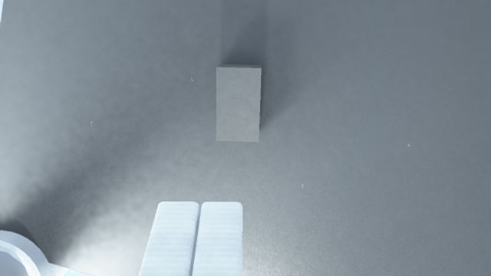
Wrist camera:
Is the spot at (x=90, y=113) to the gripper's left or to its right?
left
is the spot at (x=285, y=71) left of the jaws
no
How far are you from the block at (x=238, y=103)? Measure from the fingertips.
22.0 cm
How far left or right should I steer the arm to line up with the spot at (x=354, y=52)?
right 10.4 cm
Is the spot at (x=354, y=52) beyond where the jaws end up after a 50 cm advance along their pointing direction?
no
